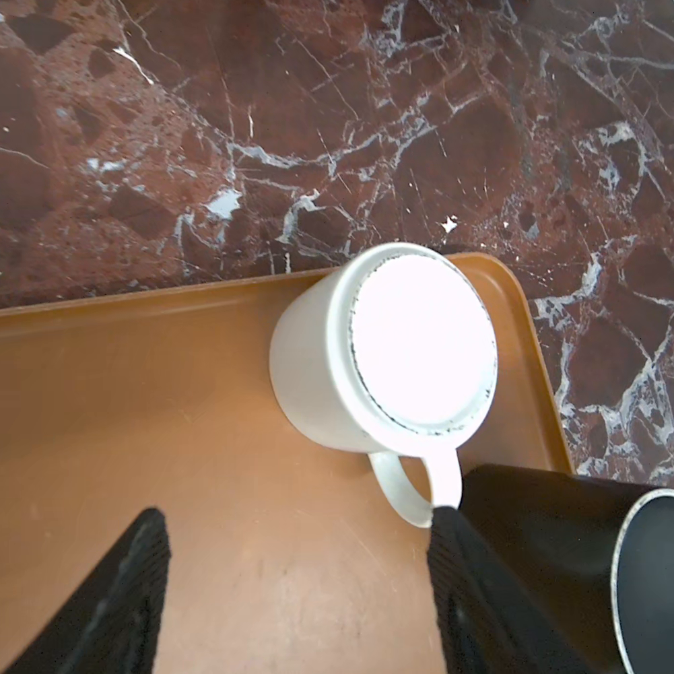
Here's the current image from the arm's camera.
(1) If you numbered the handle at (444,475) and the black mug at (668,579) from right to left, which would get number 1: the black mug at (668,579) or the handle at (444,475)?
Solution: the black mug
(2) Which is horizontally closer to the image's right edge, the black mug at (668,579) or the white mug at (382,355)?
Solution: the black mug
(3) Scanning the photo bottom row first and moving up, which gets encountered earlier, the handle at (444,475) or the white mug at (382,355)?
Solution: the handle
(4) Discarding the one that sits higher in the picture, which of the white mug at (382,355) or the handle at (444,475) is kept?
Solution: the handle
